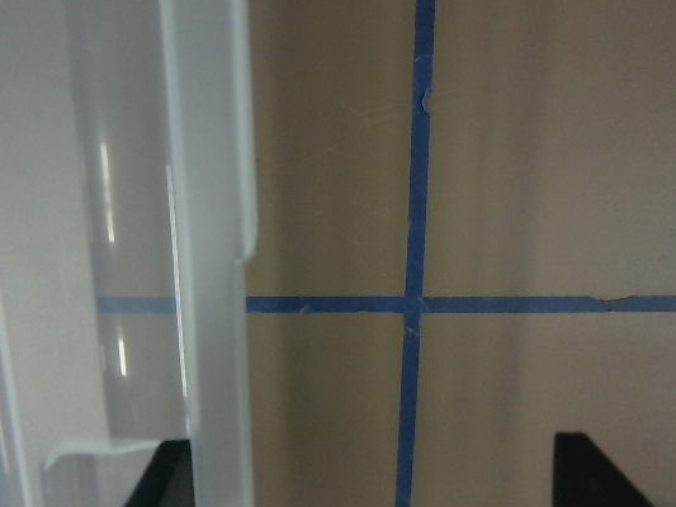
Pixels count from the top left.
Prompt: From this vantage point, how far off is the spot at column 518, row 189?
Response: 32.5 cm

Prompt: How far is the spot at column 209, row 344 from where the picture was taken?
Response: 34.3 cm

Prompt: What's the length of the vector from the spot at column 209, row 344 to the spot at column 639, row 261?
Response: 25.1 cm

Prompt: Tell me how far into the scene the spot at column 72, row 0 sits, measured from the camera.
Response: 28.8 cm

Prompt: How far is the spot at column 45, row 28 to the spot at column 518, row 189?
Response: 26.1 cm

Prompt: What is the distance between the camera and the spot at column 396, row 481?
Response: 37.5 cm

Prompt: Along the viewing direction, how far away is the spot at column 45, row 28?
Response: 29.1 cm

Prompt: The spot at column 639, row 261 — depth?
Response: 34.0 cm

